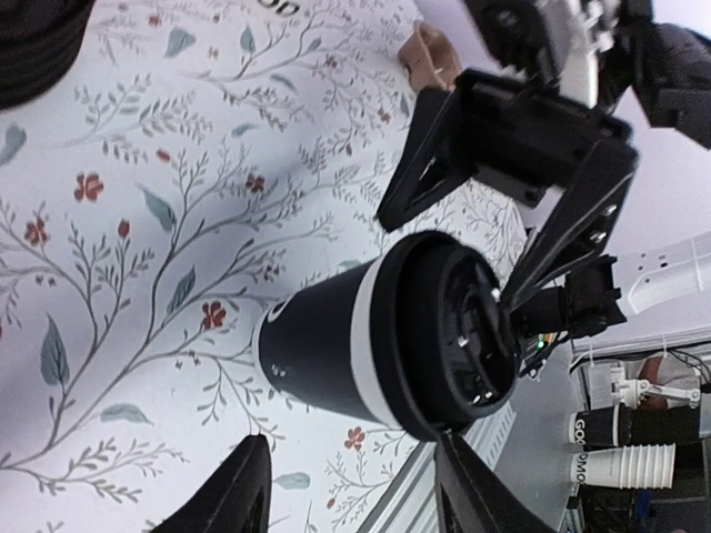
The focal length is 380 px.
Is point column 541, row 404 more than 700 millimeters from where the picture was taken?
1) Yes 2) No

2

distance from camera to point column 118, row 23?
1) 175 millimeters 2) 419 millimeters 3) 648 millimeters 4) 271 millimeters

1

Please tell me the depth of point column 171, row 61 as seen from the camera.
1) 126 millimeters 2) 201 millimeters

2

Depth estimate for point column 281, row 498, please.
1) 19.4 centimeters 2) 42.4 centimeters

1

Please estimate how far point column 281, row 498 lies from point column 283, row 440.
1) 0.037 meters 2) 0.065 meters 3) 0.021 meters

1

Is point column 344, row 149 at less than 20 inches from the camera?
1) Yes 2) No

1

